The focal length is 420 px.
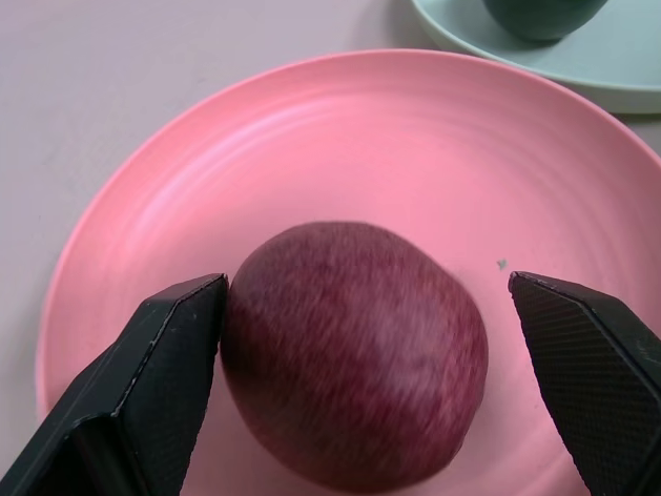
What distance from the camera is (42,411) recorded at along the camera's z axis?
10.8cm

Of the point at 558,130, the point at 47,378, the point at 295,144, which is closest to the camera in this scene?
the point at 47,378

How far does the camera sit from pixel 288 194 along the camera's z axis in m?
0.164

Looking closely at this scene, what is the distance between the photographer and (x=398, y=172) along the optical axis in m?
0.161

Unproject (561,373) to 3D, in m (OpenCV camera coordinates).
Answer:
(0.045, 0.025, 0.080)

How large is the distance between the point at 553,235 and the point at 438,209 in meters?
0.038

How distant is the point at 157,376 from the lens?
6.5cm

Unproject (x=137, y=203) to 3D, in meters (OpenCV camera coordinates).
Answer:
(-0.075, -0.017, 0.161)

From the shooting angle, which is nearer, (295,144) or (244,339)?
(244,339)

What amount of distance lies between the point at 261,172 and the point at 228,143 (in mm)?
23

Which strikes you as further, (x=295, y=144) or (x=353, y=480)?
(x=295, y=144)

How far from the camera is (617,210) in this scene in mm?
127

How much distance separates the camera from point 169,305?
75 mm

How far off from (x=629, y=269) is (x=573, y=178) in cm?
3.7

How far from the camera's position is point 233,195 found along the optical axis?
167mm

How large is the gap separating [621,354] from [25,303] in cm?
18.4

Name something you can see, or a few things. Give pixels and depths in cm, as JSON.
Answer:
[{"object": "reddish-purple fruit", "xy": [353, 349], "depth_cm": 7.3}]

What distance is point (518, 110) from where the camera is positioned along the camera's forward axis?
6.13 inches
